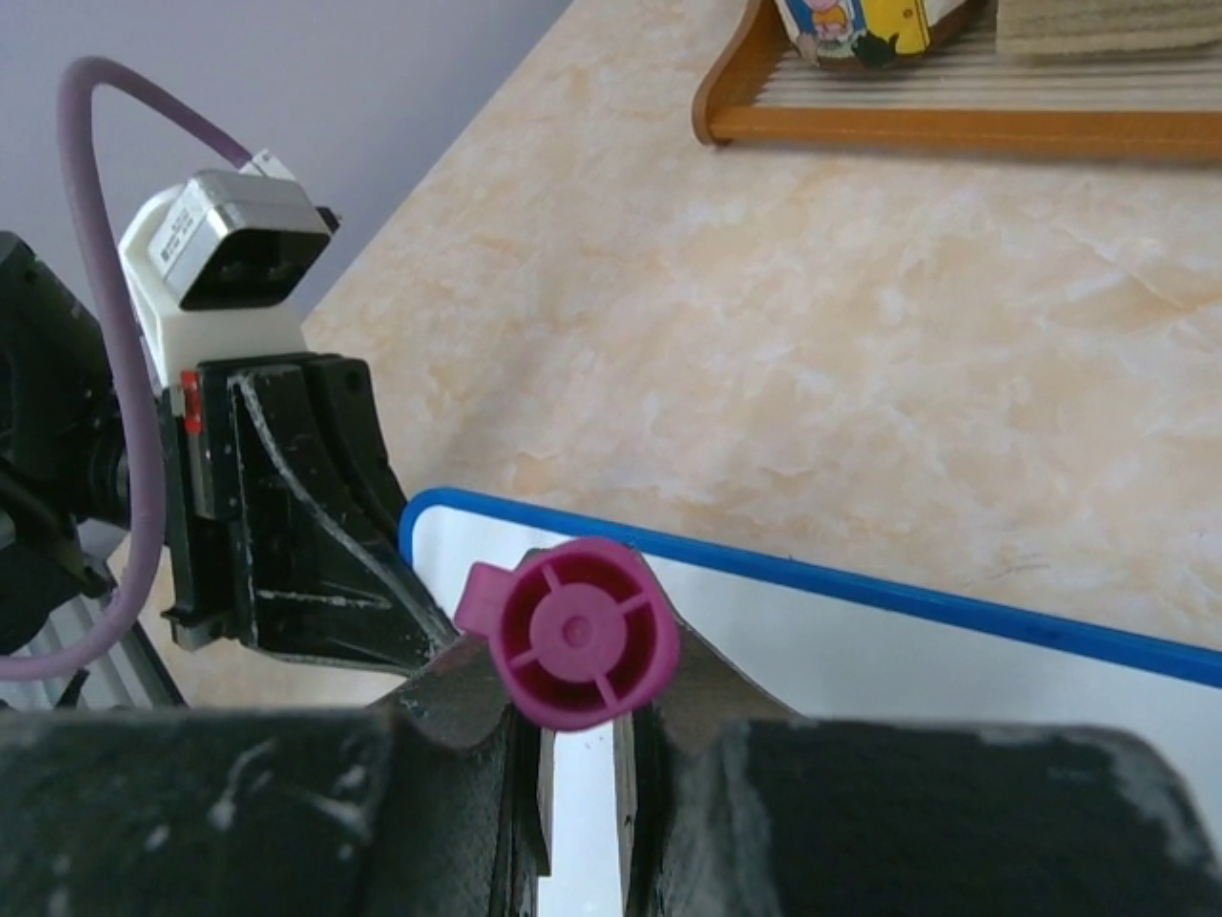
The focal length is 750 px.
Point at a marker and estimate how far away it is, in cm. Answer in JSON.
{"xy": [581, 631], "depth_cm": 7.5}
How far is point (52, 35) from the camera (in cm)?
49.7
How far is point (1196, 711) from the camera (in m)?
0.14
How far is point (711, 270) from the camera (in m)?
0.45
